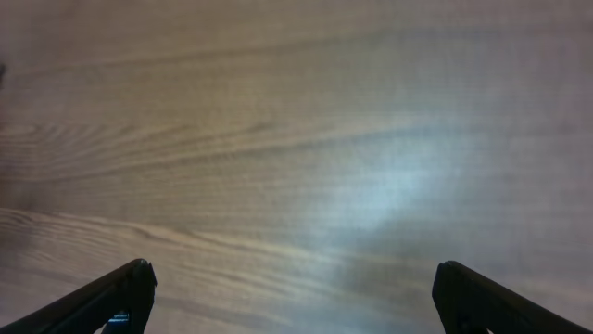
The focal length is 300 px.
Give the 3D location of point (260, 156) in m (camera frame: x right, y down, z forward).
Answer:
(-0.035, -0.010, 0.317)

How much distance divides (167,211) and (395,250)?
247 millimetres

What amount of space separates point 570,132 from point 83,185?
51.9 centimetres

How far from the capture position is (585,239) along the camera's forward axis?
8.79 inches

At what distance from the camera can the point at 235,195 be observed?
31.8 cm

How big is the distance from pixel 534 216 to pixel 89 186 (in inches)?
18.83

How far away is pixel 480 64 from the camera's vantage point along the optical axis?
10.50 inches

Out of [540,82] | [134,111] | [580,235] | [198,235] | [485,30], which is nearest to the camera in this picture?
[580,235]

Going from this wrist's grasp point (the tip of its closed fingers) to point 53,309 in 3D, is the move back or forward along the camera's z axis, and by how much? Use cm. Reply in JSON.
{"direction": "back", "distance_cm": 3.3}

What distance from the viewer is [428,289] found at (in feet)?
0.817

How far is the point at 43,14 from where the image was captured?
480 mm

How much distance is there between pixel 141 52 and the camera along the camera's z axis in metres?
0.398

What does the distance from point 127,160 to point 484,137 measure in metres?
0.389

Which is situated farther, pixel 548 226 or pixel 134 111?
pixel 134 111

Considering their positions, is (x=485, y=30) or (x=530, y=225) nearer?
(x=530, y=225)

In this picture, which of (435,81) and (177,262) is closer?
(435,81)

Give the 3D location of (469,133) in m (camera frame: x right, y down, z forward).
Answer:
(0.153, -0.028, 0.260)

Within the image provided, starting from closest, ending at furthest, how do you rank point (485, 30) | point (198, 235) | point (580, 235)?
point (580, 235) < point (485, 30) < point (198, 235)

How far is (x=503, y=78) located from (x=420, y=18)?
9.6 centimetres

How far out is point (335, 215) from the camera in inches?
11.13

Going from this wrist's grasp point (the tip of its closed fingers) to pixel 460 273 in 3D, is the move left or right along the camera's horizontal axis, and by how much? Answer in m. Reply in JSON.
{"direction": "right", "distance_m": 0.046}

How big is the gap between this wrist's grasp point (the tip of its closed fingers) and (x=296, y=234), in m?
0.199

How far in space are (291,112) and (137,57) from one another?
0.787 feet

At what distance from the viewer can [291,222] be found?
0.968 feet

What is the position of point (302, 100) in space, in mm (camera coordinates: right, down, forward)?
(9, -68, 314)

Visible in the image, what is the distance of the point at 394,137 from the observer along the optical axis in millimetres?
279

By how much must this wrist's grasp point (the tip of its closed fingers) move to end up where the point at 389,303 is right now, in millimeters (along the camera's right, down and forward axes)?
(82, 83, 161)
